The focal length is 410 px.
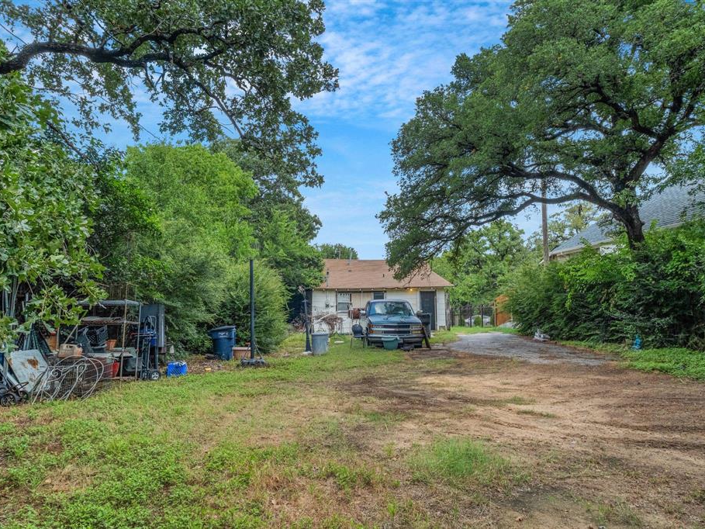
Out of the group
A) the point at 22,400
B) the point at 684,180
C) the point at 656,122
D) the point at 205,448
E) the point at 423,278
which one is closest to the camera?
the point at 205,448

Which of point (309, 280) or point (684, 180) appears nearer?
point (684, 180)

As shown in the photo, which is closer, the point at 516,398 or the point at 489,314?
the point at 516,398

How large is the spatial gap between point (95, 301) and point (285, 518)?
6.66 feet

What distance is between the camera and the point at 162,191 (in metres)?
15.7

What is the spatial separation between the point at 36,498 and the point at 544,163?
1340 cm

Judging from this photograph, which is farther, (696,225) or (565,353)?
(565,353)

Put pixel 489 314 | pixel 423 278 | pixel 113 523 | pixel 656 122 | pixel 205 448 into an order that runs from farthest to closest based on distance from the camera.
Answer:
pixel 489 314 > pixel 423 278 > pixel 656 122 > pixel 205 448 > pixel 113 523

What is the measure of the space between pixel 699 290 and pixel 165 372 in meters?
12.2

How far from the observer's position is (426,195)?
15211 millimetres

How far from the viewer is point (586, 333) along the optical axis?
44.0 feet

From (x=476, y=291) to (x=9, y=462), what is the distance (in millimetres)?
32200

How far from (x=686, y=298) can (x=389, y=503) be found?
11028 millimetres

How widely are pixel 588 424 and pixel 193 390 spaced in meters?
5.69

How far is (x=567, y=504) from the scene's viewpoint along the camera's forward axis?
9.48 feet

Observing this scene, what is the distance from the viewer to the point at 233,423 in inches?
185

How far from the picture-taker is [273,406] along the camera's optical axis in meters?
5.58

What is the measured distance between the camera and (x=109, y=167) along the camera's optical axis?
7750 millimetres

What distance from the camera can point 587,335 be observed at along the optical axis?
1346cm

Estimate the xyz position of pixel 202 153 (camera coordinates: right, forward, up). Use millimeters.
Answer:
(-6754, 18062, 5008)

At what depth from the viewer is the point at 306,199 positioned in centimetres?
3385

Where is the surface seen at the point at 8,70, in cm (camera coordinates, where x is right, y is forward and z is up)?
(-543, 623, 306)

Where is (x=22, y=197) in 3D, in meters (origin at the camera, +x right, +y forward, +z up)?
(-1.97, 2.36, 0.40)
